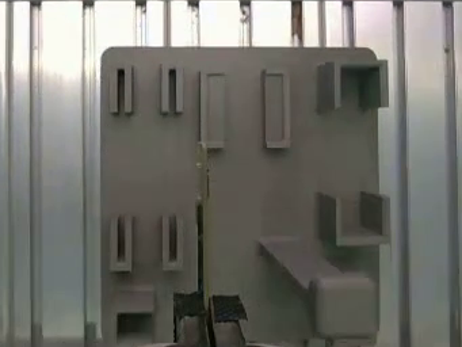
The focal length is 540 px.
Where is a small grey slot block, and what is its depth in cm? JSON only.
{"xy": [365, 77], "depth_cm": 38.8}
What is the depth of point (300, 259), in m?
0.320
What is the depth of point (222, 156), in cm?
39.7
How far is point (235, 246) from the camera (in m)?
0.396
